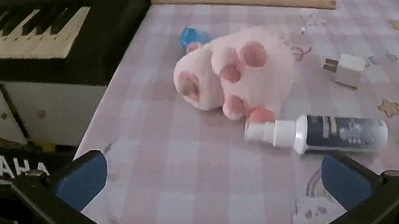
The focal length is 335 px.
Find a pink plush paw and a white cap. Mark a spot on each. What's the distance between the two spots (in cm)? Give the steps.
Pink plush paw: pixel (232, 72), depth ≈ 27.5 cm
White cap: pixel (279, 134), depth ≈ 26.0 cm
Gap across the image ≈ 6.2 cm
Depth gap = 27.5 − 26.0 = 1.5 cm
Total distance = √(gap across the image² + depth gap²) = √(6.2² + 1.5²) = 6.4 cm
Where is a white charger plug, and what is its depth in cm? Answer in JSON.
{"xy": [347, 70], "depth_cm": 32.9}
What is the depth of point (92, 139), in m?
0.289
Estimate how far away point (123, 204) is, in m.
0.235
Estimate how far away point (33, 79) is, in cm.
39.7
